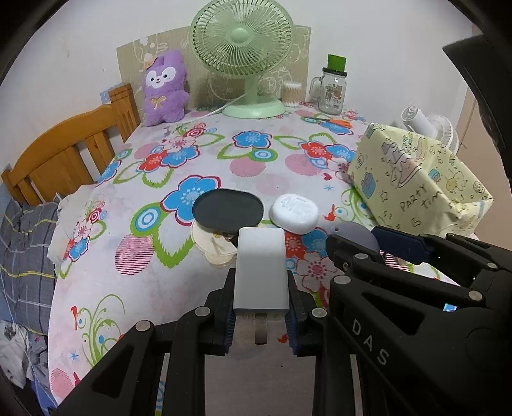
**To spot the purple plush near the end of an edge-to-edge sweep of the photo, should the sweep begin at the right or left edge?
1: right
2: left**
1

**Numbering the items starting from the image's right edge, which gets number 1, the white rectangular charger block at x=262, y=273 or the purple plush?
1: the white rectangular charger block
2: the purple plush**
1

